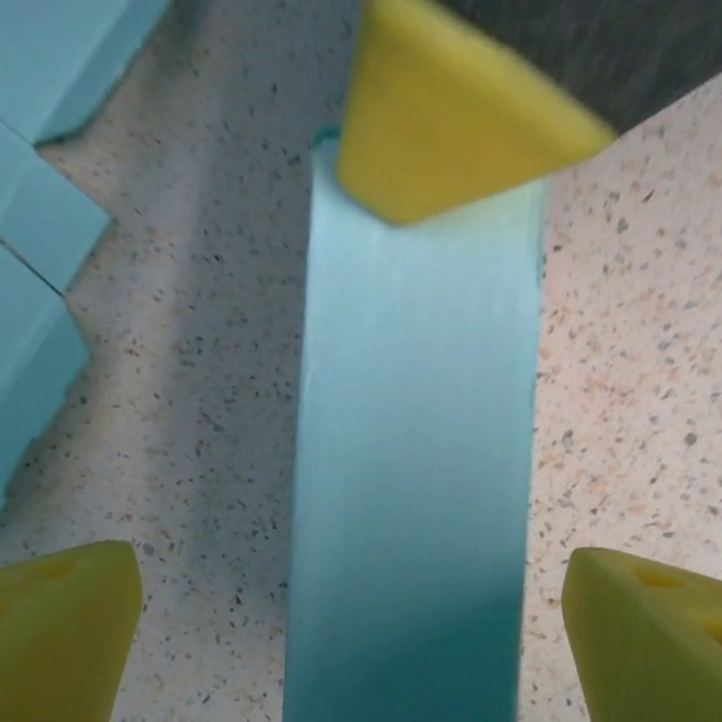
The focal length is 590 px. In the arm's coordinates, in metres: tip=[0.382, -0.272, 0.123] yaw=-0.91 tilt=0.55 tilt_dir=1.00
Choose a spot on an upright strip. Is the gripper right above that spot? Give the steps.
Upright strip: pixel (411, 453)
Spot straight below the gripper: (352, 572)
Error right in the image ~ 0.009 m
Error up in the image ~ 0.020 m
Image right, in the arm's axes = (cos(yaw), sin(yaw)) = (cos(-0.91), sin(-0.91)) = (0.614, -0.790)
Image up, in the arm's axes = (-sin(yaw), cos(yaw)) = (0.790, 0.614)
Move = error right * image right + error up * image up = 0.009 * (0.614, -0.790) + 0.020 * (0.790, 0.614) = (0.021, 0.005) m
New position = tip + move = (0.382, -0.272) + (0.021, 0.005) = (0.403, -0.267) m
Distance to move = sqrt(0.021**2 + 0.005**2) = 0.022 m
Lined up (within 0.02 m)? 0.022 >= 0.02, so no
